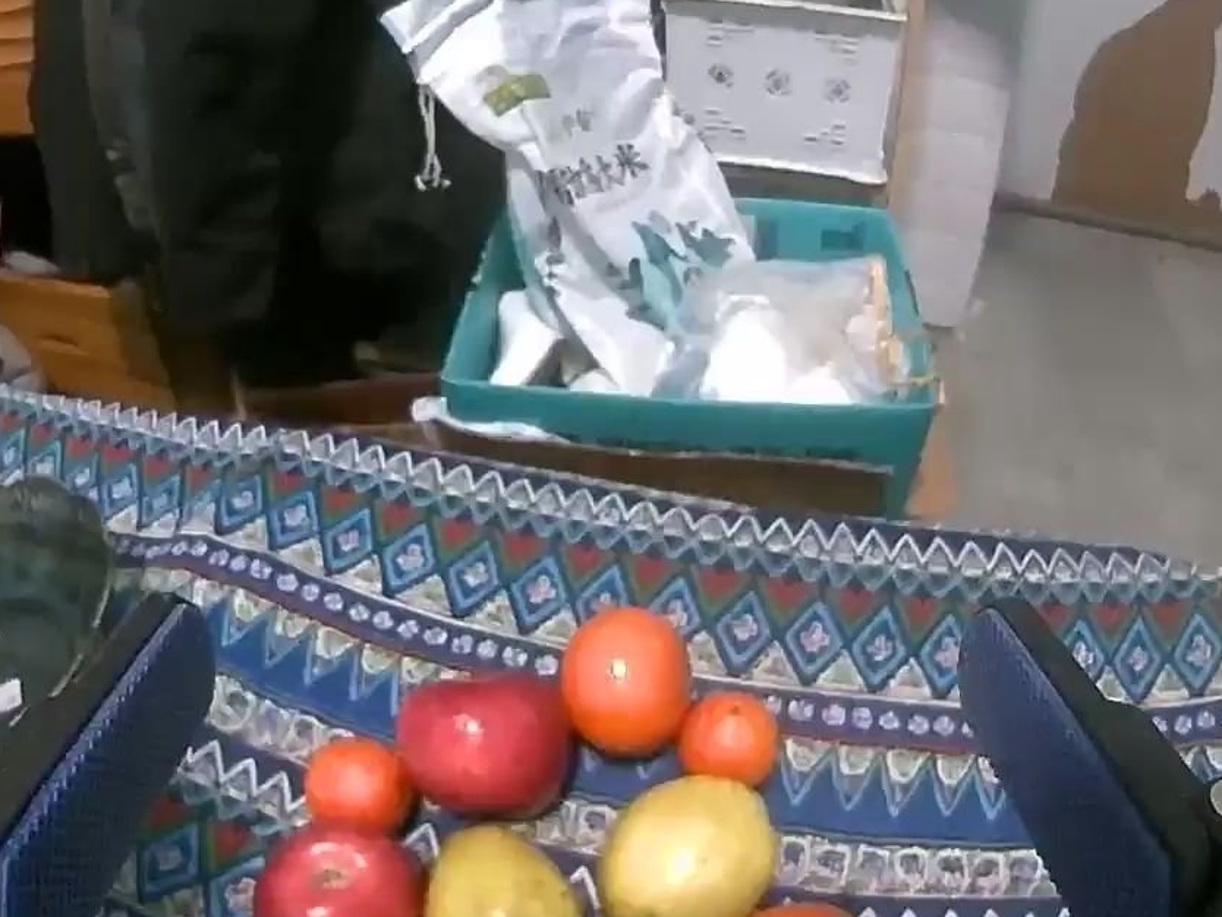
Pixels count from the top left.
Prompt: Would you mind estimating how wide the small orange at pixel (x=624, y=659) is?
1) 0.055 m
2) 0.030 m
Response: 1)

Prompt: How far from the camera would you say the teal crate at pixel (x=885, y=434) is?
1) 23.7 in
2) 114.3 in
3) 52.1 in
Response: 1)

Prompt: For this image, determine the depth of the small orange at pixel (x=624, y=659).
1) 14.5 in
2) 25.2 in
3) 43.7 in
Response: 1)

